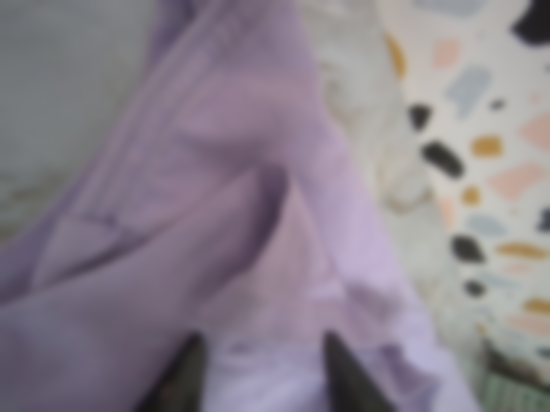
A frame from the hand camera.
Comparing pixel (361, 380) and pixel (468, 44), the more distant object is pixel (468, 44).
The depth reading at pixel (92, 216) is 7.1 centimeters.
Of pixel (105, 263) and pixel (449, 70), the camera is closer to pixel (105, 263).
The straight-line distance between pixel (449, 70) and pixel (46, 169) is 23.8 centimeters.
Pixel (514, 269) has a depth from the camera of 28.9 centimeters.
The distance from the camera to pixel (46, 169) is 6.5 centimeters.
